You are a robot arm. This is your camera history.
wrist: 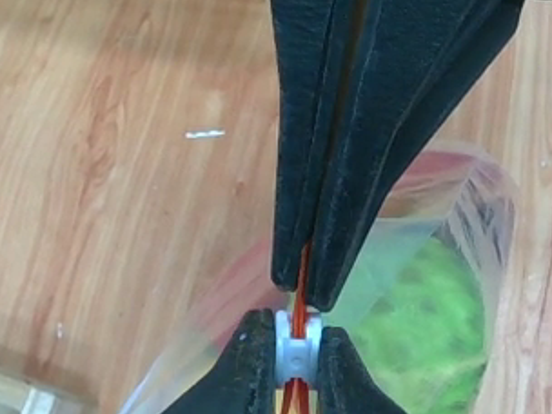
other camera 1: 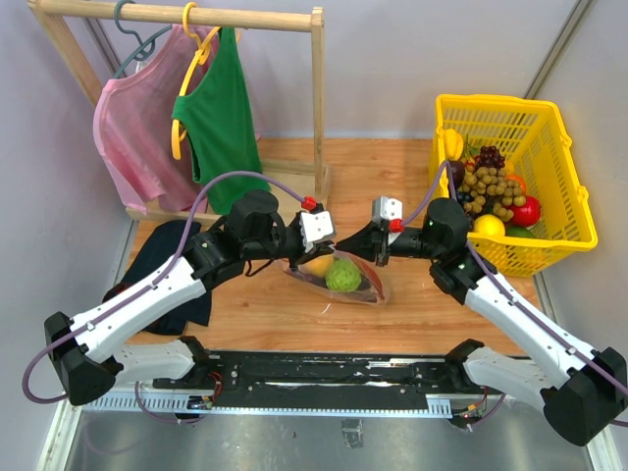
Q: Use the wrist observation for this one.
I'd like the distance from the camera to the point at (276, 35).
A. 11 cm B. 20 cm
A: A
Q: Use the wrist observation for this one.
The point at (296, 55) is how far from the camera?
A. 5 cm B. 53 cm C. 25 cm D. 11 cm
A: D
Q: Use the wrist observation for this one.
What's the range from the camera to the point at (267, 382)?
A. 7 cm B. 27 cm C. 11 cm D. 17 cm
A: C
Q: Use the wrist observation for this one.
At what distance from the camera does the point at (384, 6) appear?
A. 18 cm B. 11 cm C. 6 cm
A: B
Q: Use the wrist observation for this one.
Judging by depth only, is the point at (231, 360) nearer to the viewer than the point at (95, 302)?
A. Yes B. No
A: A
